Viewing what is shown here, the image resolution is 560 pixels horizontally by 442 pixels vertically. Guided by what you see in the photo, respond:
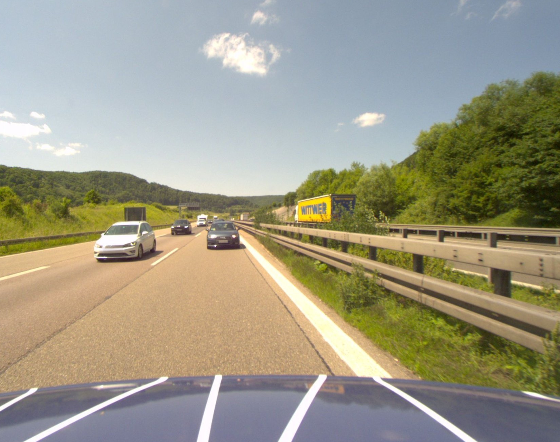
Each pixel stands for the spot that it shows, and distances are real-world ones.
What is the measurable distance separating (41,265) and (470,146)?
42643 mm

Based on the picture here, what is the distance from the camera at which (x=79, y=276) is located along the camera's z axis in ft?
28.1

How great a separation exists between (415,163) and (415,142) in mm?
5024

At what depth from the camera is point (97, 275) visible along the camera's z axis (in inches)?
343

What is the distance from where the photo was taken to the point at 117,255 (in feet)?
34.8

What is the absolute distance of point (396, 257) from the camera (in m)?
4.91

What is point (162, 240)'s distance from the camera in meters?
23.4

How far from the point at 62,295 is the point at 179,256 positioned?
6933 millimetres

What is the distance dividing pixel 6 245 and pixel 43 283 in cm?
1005

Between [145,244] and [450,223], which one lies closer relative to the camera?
[145,244]

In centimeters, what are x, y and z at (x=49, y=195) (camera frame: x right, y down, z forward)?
(-2406, -264, 2795)

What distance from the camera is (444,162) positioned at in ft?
131

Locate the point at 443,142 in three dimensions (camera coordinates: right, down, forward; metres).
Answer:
(19.22, -9.64, 42.94)

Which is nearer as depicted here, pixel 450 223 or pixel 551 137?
pixel 551 137

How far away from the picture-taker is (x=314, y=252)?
27.6ft

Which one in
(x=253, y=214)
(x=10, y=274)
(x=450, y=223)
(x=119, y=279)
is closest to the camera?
(x=119, y=279)

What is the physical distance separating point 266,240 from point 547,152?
885 inches

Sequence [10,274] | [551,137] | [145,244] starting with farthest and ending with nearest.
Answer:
[551,137] → [145,244] → [10,274]

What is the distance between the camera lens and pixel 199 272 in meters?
9.28

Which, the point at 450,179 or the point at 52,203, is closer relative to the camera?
the point at 52,203

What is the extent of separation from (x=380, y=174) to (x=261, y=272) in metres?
43.8

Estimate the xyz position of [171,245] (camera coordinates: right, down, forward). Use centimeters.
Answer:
(-710, 157, 1883)

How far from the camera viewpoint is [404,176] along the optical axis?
4924 centimetres
